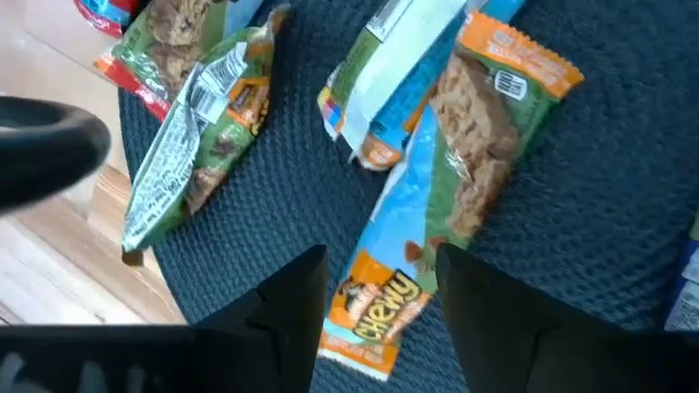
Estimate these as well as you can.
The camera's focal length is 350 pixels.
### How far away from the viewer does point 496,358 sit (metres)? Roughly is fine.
Approximately 0.07 metres.

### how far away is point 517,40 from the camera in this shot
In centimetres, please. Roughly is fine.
11 centimetres.

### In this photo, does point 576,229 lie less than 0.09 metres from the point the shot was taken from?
No.

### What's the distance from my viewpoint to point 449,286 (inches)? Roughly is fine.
Maybe 4 inches.

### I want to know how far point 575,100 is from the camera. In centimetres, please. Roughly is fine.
The camera is 12 centimetres from point 575,100.

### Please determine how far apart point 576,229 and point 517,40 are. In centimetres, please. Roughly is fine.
approx 7 centimetres

